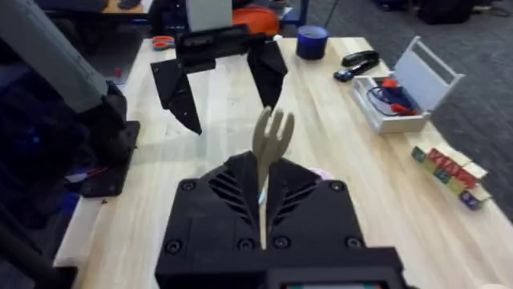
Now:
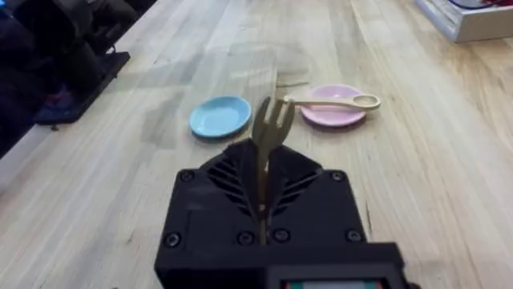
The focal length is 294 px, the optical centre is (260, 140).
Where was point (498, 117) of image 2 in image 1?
[401, 191]
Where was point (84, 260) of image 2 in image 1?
out of view
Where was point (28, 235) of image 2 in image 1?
out of view
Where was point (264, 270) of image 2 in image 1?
on the gripper
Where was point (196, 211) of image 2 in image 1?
on the gripper
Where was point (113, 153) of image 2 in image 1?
hidden
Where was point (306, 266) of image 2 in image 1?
on the gripper
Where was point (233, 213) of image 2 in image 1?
on the gripper
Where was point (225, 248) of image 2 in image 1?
on the gripper
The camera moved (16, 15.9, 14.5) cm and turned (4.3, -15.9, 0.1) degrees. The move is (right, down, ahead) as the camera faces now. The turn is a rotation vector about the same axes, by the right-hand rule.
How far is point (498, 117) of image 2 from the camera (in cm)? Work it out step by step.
In image 1: (401, 191)
Lens distortion: small
With the camera's turn undone = (401, 191) rotated by (-4.3, 15.9, -0.1) degrees = (525, 227)
Shift in y = 227 − 117 = 110 px
Pixels from centre = 227 − 140 = 87 px
Depth = (focal length × move down − pixels from centre × move ahead) / shift = (294 × 15.9 − 87 × 14.5) / 110 = (4674.6 − 1261.5) / 110 = 3413.1 / 110 = 31.0 cm
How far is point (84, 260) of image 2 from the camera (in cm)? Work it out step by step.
In image 1: out of view, so can't triangulate
Estimated depth ≈ 25.0 cm
